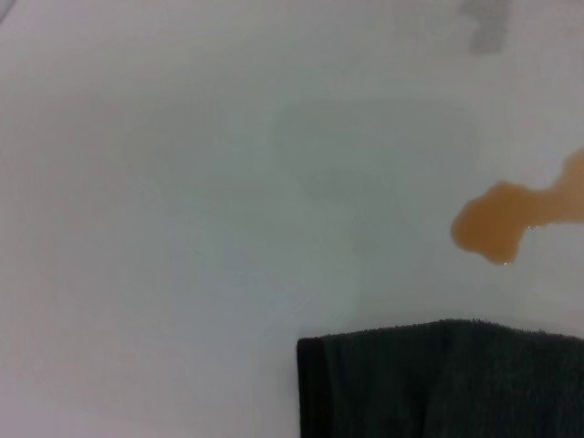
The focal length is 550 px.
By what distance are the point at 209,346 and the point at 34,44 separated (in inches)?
9.75

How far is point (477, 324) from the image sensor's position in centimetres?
22.0

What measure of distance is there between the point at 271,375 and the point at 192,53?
201 mm

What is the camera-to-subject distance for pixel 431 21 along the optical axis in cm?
31.0

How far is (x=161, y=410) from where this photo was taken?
9.10 inches

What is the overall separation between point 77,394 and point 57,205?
104 mm

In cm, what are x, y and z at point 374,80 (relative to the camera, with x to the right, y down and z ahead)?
(4.7, -7.5, 29.7)

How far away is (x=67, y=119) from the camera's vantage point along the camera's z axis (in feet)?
1.067

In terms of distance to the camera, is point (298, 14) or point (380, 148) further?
point (298, 14)

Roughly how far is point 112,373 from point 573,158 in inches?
8.88

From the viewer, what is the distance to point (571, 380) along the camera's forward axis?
0.659 ft

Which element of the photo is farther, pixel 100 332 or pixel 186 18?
pixel 186 18

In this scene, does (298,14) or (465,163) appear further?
(298,14)

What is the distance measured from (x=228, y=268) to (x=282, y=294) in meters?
0.029

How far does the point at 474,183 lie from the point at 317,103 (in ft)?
0.306

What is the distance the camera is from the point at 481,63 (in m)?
0.289

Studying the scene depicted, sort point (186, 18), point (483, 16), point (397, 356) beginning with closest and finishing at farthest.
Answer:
point (397, 356), point (483, 16), point (186, 18)

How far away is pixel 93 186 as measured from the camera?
297 millimetres

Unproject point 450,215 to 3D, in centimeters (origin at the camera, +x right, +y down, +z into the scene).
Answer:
(7.4, -0.3, 25.0)

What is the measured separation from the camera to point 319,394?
217 millimetres

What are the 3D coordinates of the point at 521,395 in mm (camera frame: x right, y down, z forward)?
(85, 63, 203)

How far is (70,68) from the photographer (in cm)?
34.7

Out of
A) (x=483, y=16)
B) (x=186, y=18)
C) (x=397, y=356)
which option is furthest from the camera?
(x=186, y=18)
